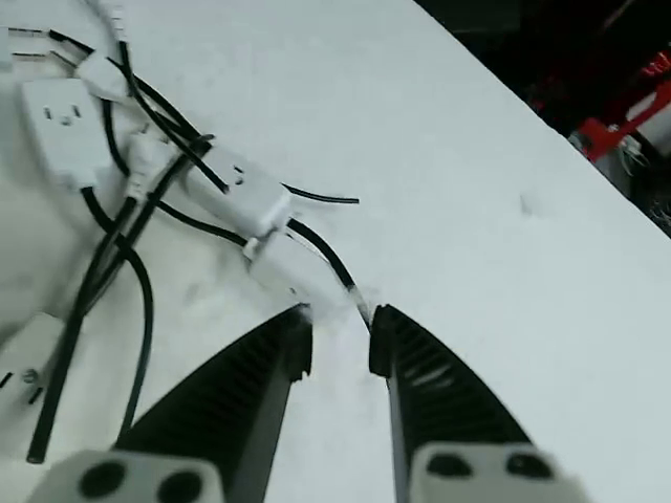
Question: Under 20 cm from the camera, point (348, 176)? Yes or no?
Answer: No.

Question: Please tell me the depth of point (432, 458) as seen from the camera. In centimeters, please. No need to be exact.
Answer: Looks like 8 cm.

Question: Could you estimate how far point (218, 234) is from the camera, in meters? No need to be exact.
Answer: Roughly 0.25 m from the viewpoint.

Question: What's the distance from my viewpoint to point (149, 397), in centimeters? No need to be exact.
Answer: Close to 21 cm.

